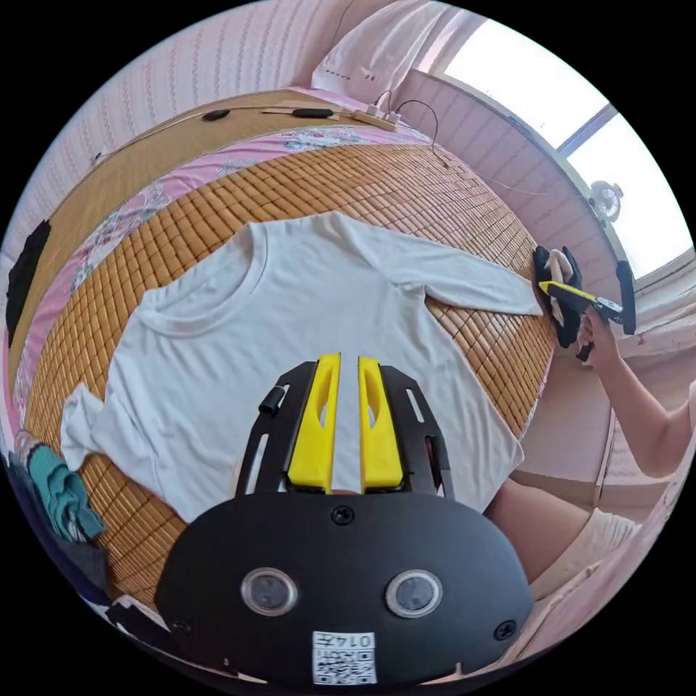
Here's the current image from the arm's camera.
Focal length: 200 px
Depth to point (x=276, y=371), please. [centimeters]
The camera is 26.0 centimeters from point (x=276, y=371).
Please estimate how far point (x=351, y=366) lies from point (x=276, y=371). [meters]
Best guess: 0.103 meters.
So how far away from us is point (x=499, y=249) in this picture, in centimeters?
It's about 48.4 centimeters away.
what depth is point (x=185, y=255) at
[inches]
About 9.8 inches.
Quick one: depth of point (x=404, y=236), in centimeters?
About 37.2 centimeters from the camera.
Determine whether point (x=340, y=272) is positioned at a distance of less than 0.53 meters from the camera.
Yes
